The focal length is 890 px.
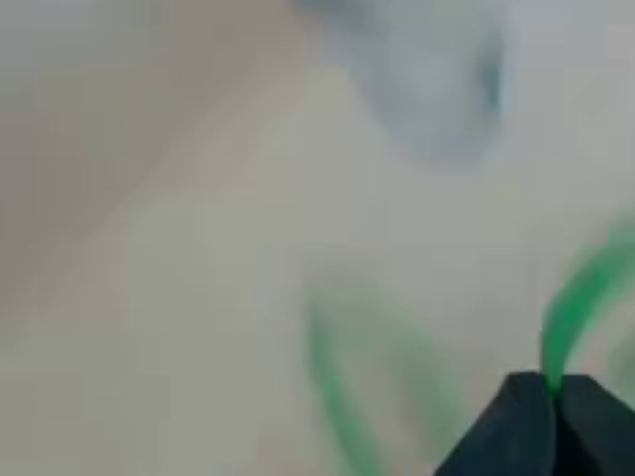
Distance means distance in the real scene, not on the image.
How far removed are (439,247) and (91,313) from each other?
80 mm

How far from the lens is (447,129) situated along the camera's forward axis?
20.6 centimetres

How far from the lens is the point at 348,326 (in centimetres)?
20.2

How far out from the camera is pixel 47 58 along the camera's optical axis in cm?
22.0

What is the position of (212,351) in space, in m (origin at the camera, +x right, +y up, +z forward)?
(-0.023, -0.026, 0.205)

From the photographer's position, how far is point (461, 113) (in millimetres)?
207

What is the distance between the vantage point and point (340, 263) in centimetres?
20.5

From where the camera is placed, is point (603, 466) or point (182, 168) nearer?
point (603, 466)

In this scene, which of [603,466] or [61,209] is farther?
[61,209]

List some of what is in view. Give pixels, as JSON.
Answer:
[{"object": "green band", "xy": [630, 291]}]

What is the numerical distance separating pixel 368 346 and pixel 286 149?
0.05 metres

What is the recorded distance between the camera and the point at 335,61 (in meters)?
0.21

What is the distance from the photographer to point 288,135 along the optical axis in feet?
0.69

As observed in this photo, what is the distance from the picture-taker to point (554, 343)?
19.6 centimetres

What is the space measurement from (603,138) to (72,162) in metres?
0.12

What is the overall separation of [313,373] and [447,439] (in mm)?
34

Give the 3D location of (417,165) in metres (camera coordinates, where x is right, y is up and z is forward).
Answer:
(0.024, 0.017, 0.206)

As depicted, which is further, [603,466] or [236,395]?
[236,395]
